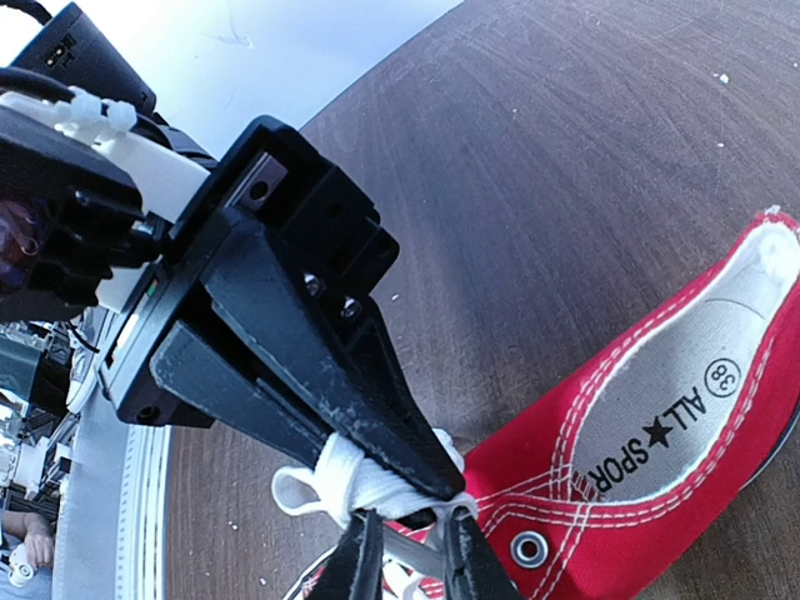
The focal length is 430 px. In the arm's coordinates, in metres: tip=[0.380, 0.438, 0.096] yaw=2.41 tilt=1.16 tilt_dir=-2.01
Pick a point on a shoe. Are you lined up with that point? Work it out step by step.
Shoe: at (595, 488)
Where the gripper would land if it went straight down: (412, 524)
Offset right in the image ≈ 0.034 m
Offset up in the image ≈ 0.012 m
Image right, in the arm's axes = (cos(yaw), sin(yaw)) = (cos(2.41), sin(2.41)) = (-0.744, 0.668)
Image up, in the arm's axes = (-sin(yaw), cos(yaw)) = (-0.668, -0.744)
Move = offset right × image right + offset up × image up = 0.034 × (-0.744, 0.668) + 0.012 × (-0.668, -0.744) = (-0.033, 0.014) m
New position = tip + move = (0.380, 0.438) + (-0.033, 0.014) = (0.347, 0.452) m
Length of the move = √((-0.033)² + 0.014²) = 0.036 m
Lined up (within 0.02 m)? 0.036 ≥ 0.02, so no
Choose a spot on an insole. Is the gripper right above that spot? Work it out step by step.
Insole: at (656, 418)
Where the gripper would land if it went straight down: (412, 524)
Offset right in the image ≈ 0.059 m
Offset up in the image ≈ 0.029 m
Image right, in the arm's axes = (cos(yaw), sin(yaw)) = (cos(2.41), sin(2.41)) = (-0.744, 0.668)
Image up, in the arm's axes = (-sin(yaw), cos(yaw)) = (-0.668, -0.744)
Move = offset right × image right + offset up × image up = 0.059 × (-0.744, 0.668) + 0.029 × (-0.668, -0.744) = (-0.063, 0.018) m
New position = tip + move = (0.380, 0.438) + (-0.063, 0.018) = (0.317, 0.456) m
Length of the move = √((-0.063)² + 0.018²) = 0.066 m
Lined up (within 0.02 m)? 0.066 ≥ 0.02, so no
